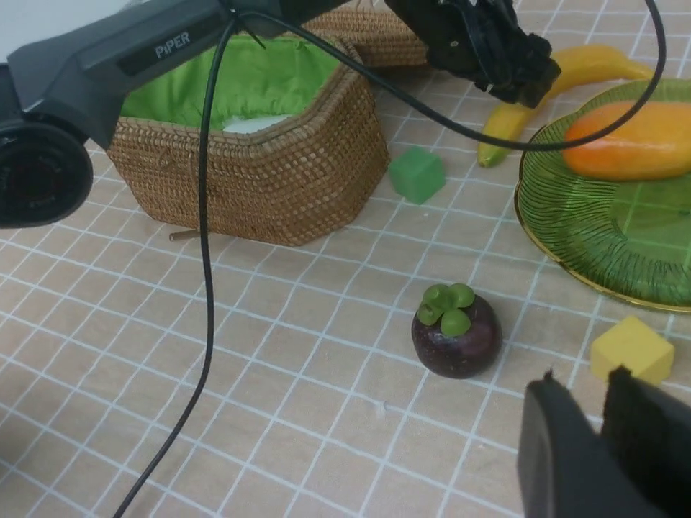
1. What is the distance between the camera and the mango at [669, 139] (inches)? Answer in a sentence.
Relative to the camera, the mango at [669, 139] sits at a depth of 19.5 in.
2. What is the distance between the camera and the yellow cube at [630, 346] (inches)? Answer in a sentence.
Relative to the camera, the yellow cube at [630, 346] sits at a depth of 16.4 in.
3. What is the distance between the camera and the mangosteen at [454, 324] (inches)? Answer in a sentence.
Relative to the camera, the mangosteen at [454, 324] sits at a depth of 17.3 in.
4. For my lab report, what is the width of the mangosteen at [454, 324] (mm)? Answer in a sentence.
Width-wise, the mangosteen at [454, 324] comes in at 61 mm.
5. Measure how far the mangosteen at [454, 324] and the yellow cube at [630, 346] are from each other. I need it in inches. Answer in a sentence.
Measured in 3D, the distance from the mangosteen at [454, 324] to the yellow cube at [630, 346] is 4.3 in.
